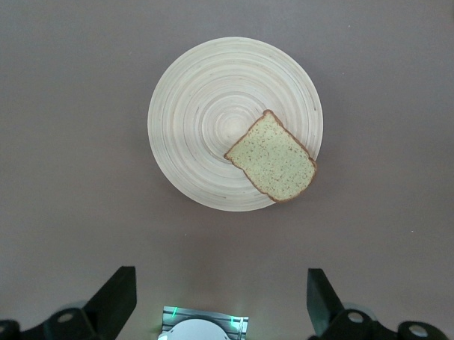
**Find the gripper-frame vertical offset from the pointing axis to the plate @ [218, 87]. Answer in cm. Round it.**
up: 16 cm

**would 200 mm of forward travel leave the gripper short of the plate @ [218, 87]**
yes

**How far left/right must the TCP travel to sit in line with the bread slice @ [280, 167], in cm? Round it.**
right: 8 cm

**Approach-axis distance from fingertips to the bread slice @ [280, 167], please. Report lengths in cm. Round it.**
34 cm

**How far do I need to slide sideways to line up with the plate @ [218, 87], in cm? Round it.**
left: 3 cm

